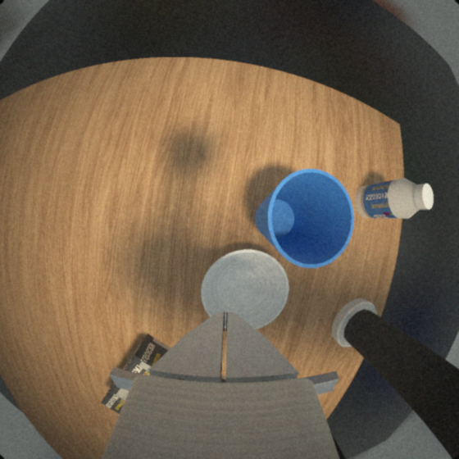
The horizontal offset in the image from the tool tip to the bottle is 20 centimeters right.
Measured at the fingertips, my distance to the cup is 15 centimeters.
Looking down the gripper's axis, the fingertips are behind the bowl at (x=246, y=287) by 12 centimeters.
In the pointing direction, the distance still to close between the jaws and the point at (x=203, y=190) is 15 centimeters.
